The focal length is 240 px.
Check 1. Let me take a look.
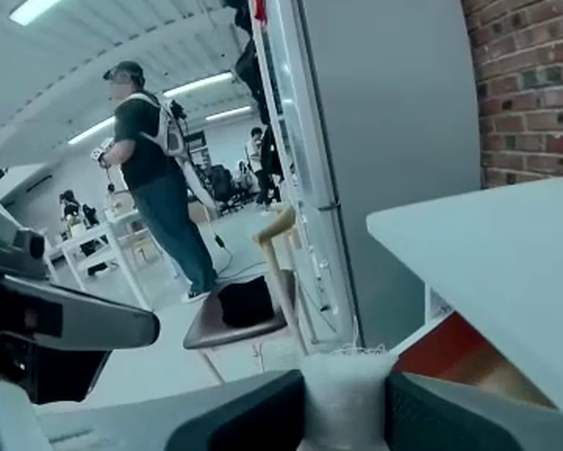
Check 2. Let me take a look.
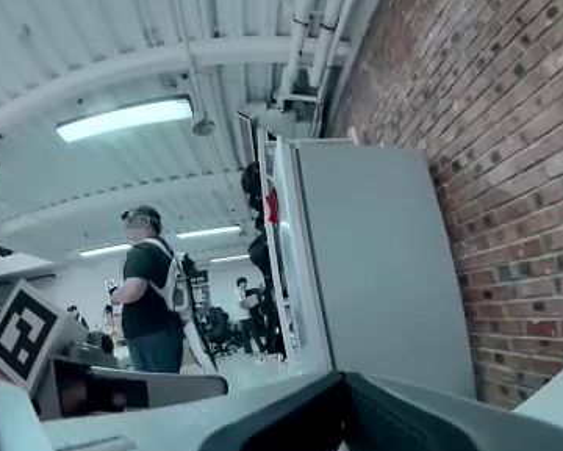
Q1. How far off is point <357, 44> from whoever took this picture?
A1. Maybe 137.0 cm.

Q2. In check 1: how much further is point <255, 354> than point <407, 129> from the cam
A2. 54.1 cm behind.

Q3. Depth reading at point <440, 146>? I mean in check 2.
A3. Point <440, 146> sits about 75.8 cm away.

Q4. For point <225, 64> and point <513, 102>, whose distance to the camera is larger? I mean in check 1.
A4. The more distant is point <225, 64>.

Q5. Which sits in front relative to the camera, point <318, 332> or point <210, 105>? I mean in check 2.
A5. Pretty sure it's point <318, 332>.

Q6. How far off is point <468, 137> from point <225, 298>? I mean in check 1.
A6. 94.5 cm or so.

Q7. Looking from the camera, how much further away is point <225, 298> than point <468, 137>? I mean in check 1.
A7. Around 27.4 cm deeper.

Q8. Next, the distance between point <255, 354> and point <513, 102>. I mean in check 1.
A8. Around 143.3 cm.

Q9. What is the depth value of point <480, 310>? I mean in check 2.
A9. 57.8 cm from the camera.

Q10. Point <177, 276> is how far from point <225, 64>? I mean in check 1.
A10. It comes to 365.3 cm.

